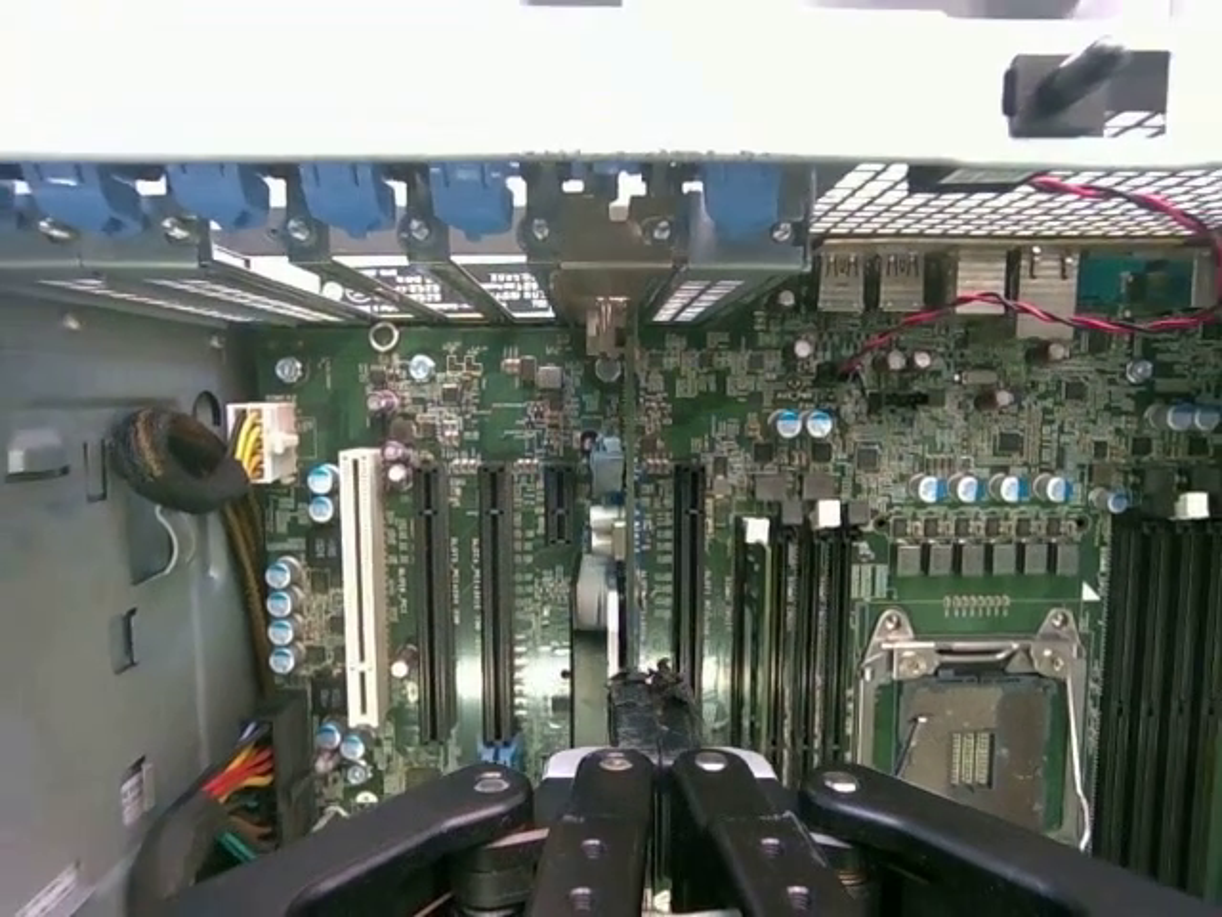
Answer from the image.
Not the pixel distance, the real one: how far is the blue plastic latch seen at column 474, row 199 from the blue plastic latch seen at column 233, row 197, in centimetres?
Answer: 4
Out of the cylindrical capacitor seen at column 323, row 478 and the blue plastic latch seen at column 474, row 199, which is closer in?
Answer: blue plastic latch
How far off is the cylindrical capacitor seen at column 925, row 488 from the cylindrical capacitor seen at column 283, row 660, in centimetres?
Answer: 21
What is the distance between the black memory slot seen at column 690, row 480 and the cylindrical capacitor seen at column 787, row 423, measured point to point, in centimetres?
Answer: 4
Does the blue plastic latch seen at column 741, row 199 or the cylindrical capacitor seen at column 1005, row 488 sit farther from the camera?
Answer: cylindrical capacitor
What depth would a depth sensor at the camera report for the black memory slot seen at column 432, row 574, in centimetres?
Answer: 24
